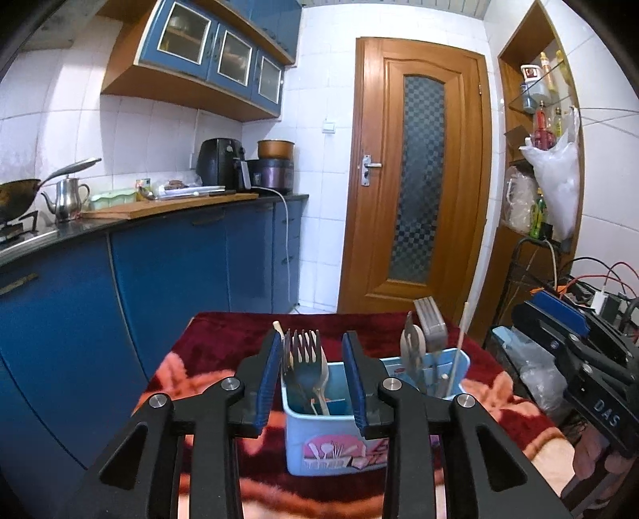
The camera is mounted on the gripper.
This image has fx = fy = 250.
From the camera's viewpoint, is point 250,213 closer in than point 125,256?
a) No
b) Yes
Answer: a)
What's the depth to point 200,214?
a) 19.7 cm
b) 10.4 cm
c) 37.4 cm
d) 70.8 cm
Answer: d)
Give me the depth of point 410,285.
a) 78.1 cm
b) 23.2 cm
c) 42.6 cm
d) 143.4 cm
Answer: d)
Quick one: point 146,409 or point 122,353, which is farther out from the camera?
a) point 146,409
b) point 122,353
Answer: b)
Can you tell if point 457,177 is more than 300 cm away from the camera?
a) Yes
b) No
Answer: b)
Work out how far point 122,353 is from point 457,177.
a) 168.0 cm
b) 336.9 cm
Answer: a)
